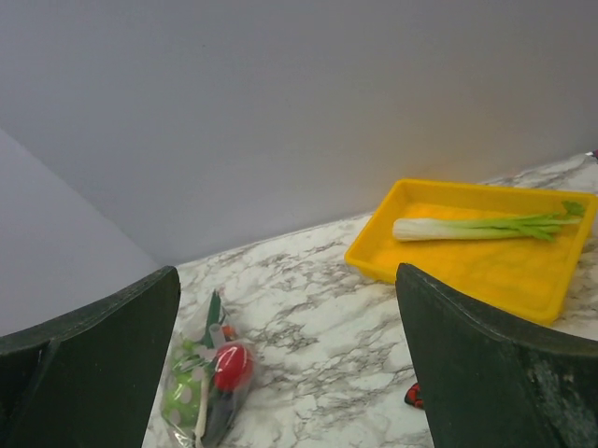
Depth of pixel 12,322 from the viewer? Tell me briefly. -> The z-distance from the camera to pixel 12,322 is 78.7 cm.
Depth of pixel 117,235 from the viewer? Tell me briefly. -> The z-distance from the camera to pixel 117,235 is 107.6 cm.
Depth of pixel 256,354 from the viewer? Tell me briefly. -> The z-distance from the camera to pixel 256,354 is 75.7 cm.
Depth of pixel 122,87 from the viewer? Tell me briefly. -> The z-distance from the camera to pixel 122,87 is 77.0 cm.
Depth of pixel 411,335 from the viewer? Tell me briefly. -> The z-distance from the camera to pixel 411,335 is 12.8 cm.
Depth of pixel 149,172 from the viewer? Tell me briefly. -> The z-distance from the camera to pixel 149,172 is 92.4 cm.
